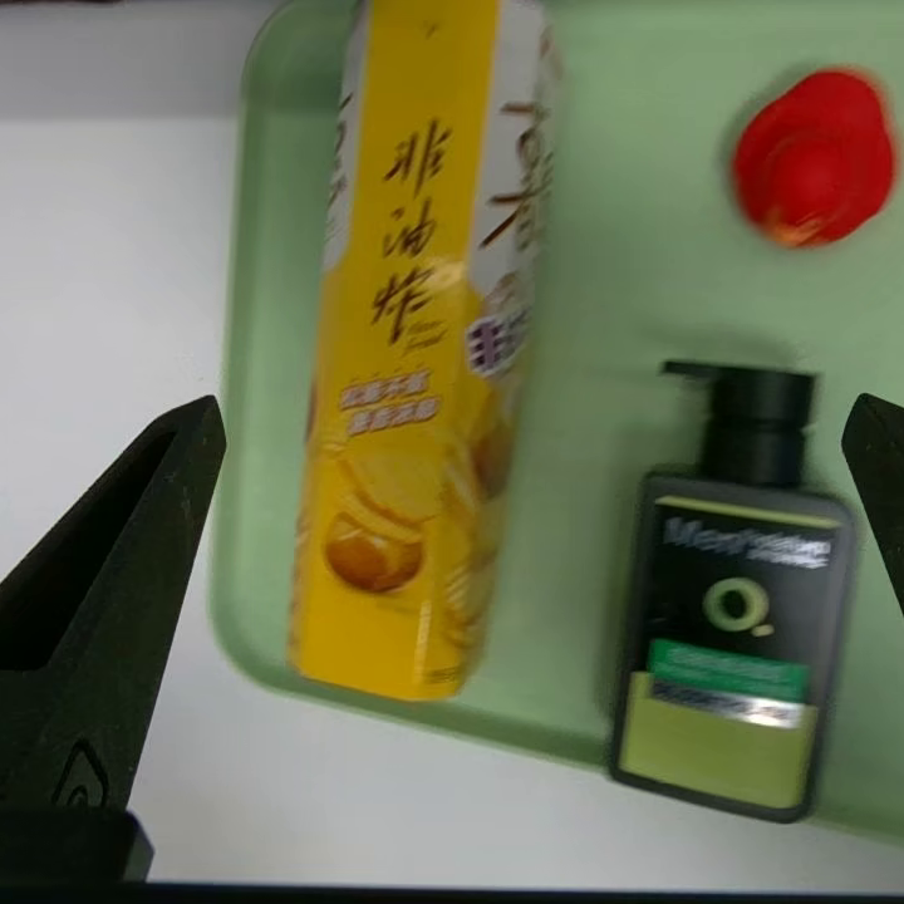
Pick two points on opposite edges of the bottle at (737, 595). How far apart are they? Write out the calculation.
Physical size ~ 13.3 cm
Endpoints: (712, 805), (765, 371)
Size in pixels = sqrt((765 - 712)**2 + (805 - 371)**2) = 437 px
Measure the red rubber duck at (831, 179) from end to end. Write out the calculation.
Physical size ~ 4.5 cm
Endpoints: (775, 101), (863, 223)
Size in pixels = sqrt((863 - 775)**2 + (223 - 101)**2) = 150 px
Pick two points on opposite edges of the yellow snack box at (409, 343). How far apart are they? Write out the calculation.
Physical size ~ 6.5 cm
Endpoints: (319, 333), (523, 356)
Size in pixels = sqrt((523 - 319)**2 + (356 - 333)**2) = 205 px
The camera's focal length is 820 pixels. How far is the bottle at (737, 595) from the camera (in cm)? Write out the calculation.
Distance = focal length * physical size / size in pixels = 820 * 13.3 / 437 = 25.0 cm
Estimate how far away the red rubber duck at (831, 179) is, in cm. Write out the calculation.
Distance = focal length * physical size / size in pixels = 820 * 4.5 / 150 = 24.6 cm
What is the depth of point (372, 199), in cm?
24.2
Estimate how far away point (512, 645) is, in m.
0.30
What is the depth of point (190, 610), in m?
0.35
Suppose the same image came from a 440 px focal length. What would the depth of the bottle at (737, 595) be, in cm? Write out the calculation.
Distance = focal length * physical size / size in pixels = 440 * 13.3 / 437 = 13.4 cm
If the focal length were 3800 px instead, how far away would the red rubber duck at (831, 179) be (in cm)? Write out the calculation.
Distance = focal length * physical size / size in pixels = 3800 * 4.5 / 150 = 114.0 cm
